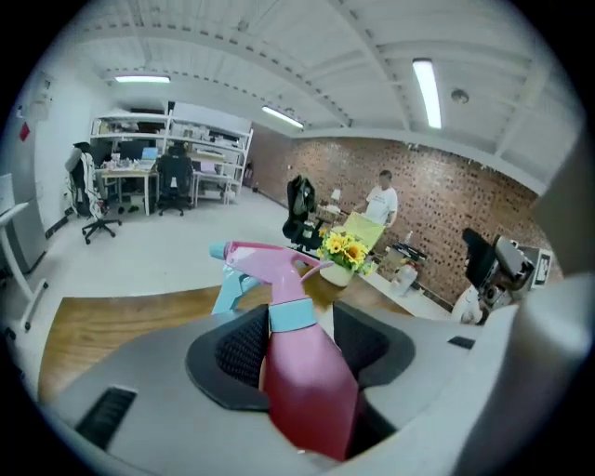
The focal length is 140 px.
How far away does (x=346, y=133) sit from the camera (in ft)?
9.648

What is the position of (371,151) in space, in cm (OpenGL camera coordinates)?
(160.8, 188.8, -262.2)

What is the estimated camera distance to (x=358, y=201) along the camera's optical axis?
9.751 feet

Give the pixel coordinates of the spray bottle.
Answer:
[311,405]

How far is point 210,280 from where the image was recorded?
47.31 inches

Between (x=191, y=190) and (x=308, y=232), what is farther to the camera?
(x=191, y=190)

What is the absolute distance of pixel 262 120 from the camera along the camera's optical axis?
3.410m

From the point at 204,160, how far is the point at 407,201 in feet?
13.895

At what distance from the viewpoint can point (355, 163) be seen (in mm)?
2929

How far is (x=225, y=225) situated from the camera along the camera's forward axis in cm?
233.9

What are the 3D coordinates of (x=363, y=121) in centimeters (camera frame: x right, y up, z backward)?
(159.5, 281.7, -267.5)

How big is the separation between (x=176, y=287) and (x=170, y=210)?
2.053 metres

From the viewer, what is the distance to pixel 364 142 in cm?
270.1

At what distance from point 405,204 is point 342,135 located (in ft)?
7.557

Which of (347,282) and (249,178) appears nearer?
(347,282)

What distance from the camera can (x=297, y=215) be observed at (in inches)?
66.02

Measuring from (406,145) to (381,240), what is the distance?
2.026 metres

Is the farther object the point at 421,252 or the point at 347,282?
the point at 421,252
